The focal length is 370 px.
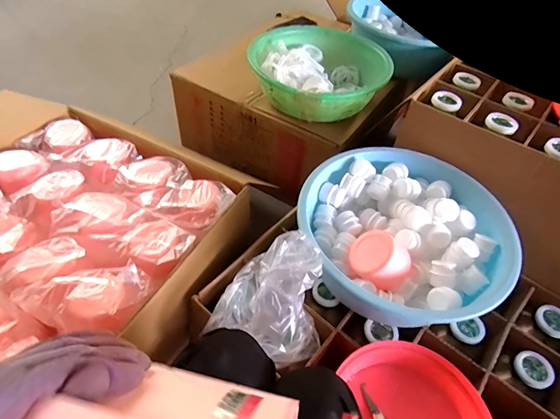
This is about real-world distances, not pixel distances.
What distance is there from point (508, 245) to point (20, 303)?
2.560 ft

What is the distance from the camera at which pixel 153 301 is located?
0.564 m

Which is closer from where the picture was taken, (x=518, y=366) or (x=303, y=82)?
(x=518, y=366)

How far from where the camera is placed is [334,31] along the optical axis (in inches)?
41.04

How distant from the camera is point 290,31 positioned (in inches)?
39.54

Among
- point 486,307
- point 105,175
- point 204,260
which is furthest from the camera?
point 105,175

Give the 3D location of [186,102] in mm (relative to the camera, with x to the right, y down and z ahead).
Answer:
(-254, -291, 990)

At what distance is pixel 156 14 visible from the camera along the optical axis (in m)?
1.707

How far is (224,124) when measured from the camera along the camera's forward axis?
3.319ft

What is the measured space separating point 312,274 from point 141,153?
1.634 ft

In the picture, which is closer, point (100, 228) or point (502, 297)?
point (502, 297)

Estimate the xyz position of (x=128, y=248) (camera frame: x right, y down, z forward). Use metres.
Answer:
(-0.261, 0.068, 0.627)

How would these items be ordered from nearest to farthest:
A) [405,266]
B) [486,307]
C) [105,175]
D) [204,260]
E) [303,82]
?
[486,307] < [405,266] < [204,260] < [105,175] < [303,82]

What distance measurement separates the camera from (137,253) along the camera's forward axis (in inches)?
24.52

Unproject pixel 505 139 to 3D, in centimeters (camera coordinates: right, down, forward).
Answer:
(43.8, -13.5, 70.9)

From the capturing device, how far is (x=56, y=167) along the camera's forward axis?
2.426 feet

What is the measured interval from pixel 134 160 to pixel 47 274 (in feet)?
0.971

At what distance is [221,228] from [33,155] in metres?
0.420

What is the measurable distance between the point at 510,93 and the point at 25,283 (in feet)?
3.285

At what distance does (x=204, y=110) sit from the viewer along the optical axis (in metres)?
0.993

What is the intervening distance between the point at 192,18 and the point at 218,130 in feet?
3.232

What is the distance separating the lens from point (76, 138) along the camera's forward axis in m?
0.814
